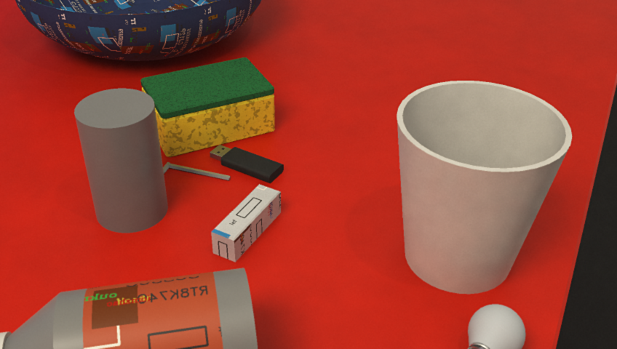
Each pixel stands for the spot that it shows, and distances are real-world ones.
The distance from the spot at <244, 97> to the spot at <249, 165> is 5.2 centimeters.
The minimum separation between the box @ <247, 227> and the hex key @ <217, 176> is 3.5 centimeters.
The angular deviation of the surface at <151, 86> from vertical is 89 deg.
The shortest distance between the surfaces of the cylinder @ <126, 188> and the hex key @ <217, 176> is 1.1 centimeters.
